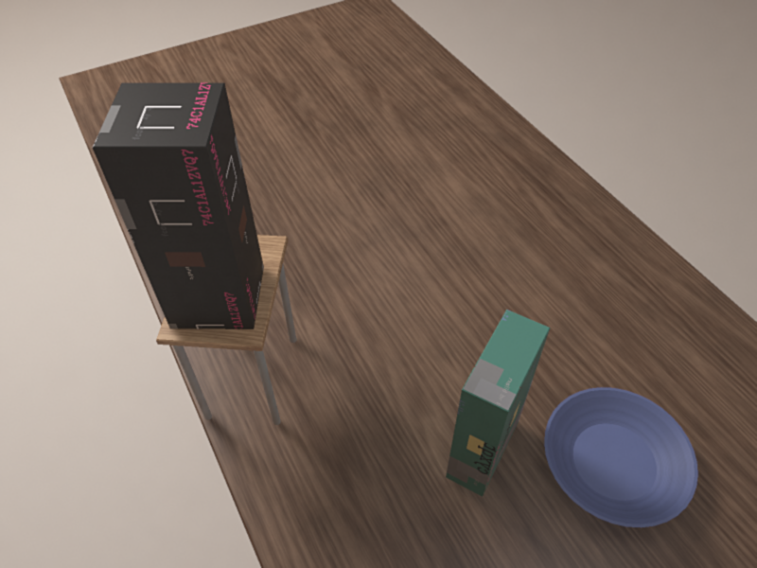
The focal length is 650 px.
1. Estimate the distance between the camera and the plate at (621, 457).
26.0 inches
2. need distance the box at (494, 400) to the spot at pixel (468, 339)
9.8 inches
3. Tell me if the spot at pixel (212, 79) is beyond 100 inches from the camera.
no
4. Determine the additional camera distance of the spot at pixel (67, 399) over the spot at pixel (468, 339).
26.2 inches
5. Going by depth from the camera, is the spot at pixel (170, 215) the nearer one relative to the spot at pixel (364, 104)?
yes
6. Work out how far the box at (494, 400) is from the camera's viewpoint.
20.1 inches
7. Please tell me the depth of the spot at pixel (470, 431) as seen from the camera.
22.0 inches
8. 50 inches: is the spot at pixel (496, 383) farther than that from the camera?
no
